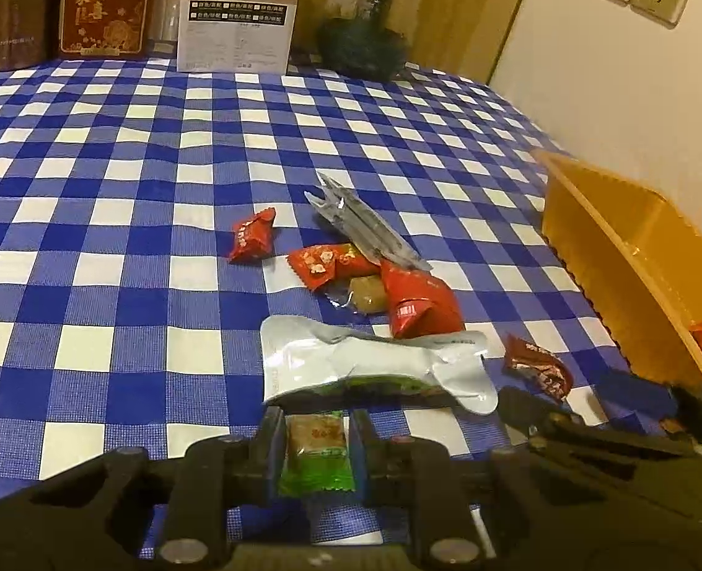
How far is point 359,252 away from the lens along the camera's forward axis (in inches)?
10.64

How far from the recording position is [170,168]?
0.324 m

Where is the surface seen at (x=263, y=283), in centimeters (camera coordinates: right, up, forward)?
(-5.1, 0.2, 26.3)

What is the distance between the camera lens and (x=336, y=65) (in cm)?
57.2

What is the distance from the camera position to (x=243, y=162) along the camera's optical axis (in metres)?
0.353

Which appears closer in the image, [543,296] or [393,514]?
[393,514]

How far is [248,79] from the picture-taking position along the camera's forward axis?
0.493 m

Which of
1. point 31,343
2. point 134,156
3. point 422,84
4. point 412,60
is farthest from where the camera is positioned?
point 412,60

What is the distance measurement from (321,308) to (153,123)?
0.254 meters

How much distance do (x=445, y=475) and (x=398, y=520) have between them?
112mm

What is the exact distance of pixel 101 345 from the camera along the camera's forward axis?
199 millimetres

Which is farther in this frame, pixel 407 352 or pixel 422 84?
pixel 422 84

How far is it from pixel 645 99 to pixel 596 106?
88mm

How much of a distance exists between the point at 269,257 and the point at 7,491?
0.197m

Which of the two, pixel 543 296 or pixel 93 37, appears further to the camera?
pixel 93 37

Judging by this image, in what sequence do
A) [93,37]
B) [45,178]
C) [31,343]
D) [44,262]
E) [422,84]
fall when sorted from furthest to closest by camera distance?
[422,84]
[93,37]
[45,178]
[44,262]
[31,343]

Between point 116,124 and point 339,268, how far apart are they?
0.259 m

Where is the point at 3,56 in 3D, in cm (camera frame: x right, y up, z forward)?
(-40.7, 28.3, 38.5)

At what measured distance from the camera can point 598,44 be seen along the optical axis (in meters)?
0.533

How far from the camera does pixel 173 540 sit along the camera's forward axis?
2.29 inches

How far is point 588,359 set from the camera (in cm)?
28.6

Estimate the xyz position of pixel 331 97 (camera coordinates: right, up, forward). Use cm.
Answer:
(-2.0, 21.8, 50.5)

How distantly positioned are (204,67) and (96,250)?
13.40 inches
